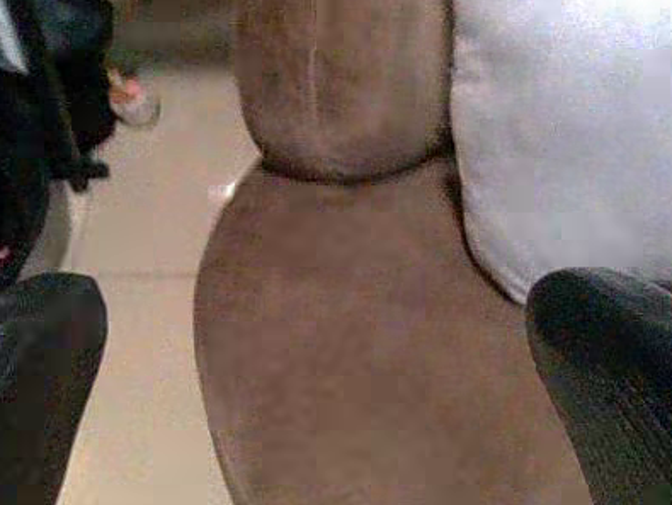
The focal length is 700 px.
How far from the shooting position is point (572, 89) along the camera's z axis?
467mm

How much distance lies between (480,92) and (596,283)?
0.432 meters

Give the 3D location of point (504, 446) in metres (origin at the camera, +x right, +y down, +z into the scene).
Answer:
(0.102, 0.119, 0.434)

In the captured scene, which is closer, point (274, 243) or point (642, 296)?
point (642, 296)

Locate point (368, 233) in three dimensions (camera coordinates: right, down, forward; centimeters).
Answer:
(2.6, -1.4, 55.2)

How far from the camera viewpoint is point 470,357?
472mm

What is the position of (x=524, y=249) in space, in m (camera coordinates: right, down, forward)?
(0.137, -0.002, 0.516)

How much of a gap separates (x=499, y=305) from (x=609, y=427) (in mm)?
423

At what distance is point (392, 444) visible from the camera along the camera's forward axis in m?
0.441

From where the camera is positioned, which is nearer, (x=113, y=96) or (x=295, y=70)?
(x=295, y=70)

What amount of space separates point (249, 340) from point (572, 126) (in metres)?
0.267

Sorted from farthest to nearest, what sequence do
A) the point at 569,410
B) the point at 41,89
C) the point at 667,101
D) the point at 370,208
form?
the point at 41,89 → the point at 370,208 → the point at 667,101 → the point at 569,410

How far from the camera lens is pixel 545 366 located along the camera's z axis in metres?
0.107

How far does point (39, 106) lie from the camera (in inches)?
37.96

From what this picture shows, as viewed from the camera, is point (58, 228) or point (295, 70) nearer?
point (295, 70)

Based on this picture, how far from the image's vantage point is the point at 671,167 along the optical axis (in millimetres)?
470

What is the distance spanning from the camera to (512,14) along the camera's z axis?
0.471 m

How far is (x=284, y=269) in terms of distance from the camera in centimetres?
53.6

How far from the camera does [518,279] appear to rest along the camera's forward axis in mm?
516

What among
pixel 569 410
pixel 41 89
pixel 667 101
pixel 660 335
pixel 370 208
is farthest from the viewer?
pixel 41 89

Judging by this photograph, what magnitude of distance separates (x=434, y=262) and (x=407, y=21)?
6.98 inches

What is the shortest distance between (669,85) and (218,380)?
36.0 cm

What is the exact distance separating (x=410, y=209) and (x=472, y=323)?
121mm
